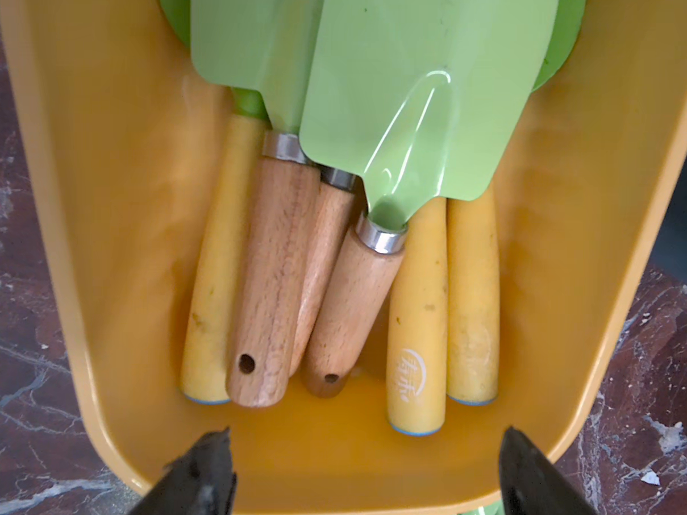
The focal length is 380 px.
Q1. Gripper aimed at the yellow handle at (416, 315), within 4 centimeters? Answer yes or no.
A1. Yes.

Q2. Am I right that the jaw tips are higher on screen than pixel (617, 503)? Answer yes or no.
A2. Yes.

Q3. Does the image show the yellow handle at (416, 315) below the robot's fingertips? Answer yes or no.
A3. No.

